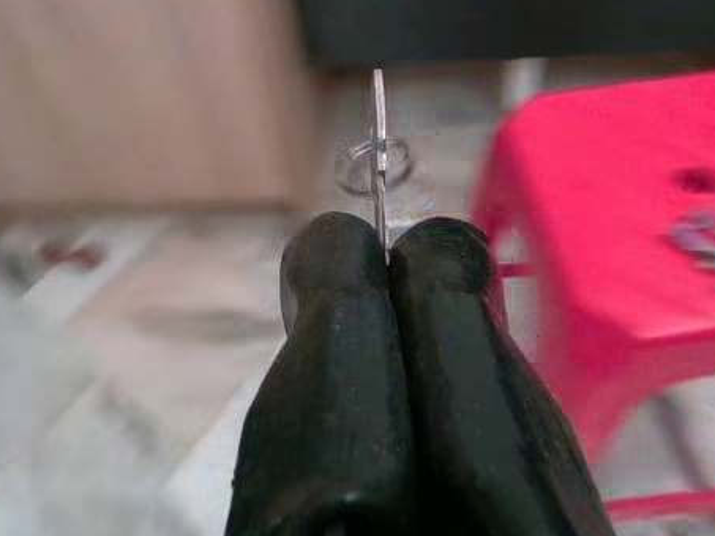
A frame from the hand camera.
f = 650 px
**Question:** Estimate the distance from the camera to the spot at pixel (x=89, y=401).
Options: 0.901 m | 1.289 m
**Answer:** 0.901 m

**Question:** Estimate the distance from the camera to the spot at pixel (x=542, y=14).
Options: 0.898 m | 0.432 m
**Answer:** 0.898 m

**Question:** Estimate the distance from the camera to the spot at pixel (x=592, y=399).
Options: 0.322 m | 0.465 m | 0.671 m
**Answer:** 0.465 m

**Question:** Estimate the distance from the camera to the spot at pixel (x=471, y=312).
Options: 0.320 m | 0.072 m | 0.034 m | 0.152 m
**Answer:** 0.072 m

